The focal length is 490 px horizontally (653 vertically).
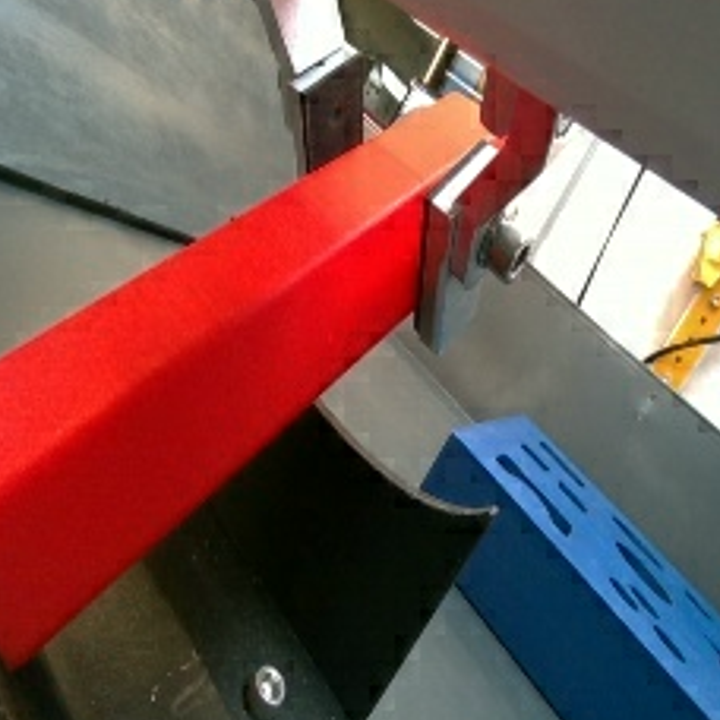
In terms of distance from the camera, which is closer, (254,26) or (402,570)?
(402,570)

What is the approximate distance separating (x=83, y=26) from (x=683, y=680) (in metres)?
0.43

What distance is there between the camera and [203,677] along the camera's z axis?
13.1cm

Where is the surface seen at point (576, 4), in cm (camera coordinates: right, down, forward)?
(2.7, -3.4, 6.2)

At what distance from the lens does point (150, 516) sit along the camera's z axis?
3.50 inches

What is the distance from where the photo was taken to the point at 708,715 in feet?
0.71

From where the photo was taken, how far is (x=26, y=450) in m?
0.07

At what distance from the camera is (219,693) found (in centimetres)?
13.1

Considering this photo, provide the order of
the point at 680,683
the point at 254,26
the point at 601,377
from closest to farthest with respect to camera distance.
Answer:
the point at 680,683 < the point at 254,26 < the point at 601,377

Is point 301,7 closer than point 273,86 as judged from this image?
Yes

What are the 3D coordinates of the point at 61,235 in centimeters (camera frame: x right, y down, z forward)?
(-15.9, -5.0, 26.0)

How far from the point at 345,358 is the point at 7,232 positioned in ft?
0.68

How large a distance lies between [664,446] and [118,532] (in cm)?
53.5

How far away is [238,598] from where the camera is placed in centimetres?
15.8

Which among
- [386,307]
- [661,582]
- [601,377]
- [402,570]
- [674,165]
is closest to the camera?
[674,165]

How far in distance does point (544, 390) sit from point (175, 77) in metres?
0.42

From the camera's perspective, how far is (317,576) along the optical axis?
0.519 feet

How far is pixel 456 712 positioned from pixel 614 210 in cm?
55.7

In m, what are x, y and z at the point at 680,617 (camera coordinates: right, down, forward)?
(0.201, 0.121, 0.307)

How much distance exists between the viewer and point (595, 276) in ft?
1.99

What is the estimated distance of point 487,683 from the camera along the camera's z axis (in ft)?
0.74

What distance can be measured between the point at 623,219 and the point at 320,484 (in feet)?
1.91

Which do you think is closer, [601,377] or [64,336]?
[64,336]
